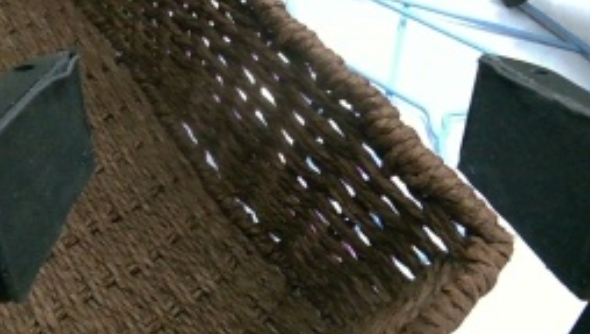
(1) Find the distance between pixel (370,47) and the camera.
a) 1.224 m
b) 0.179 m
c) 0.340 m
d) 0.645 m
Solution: c) 0.340 m
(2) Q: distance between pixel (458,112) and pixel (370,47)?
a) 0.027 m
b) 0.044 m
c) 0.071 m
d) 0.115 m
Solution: c) 0.071 m
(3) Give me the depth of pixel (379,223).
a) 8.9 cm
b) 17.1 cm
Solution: b) 17.1 cm
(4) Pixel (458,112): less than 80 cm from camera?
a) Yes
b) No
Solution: a) Yes
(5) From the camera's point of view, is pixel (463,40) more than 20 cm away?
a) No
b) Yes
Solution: b) Yes
